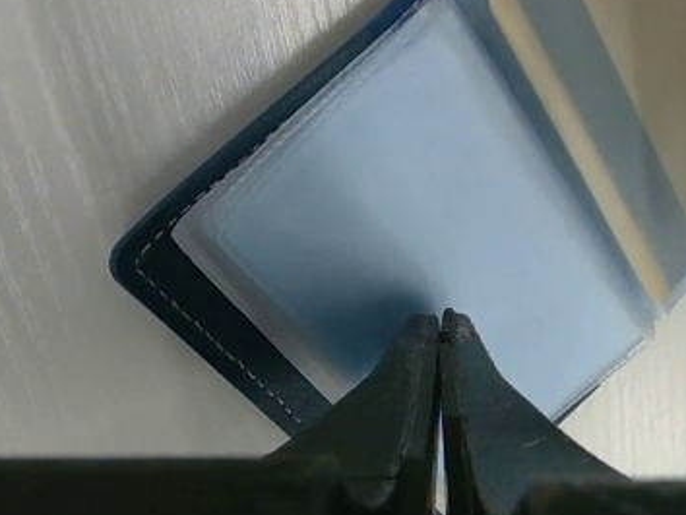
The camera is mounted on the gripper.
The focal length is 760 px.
Looking through the camera, the point at (677, 289) is about 175 mm away.
Measured point to point, the point at (225, 47) and the point at (367, 202) are 36 mm apart.
As the crow flies, the point at (266, 101) to the point at (233, 198) is 19 mm.
The depth at the point at (0, 372) is 130 mm.
The picture puts the point at (225, 47) at a depth of 129 mm.
The point at (481, 297) appears at a camera distance of 155 mm.
Seen from the camera, the point at (266, 101) lies at a depth of 135 mm.
The point at (233, 198) appears at a camera distance of 130 mm.
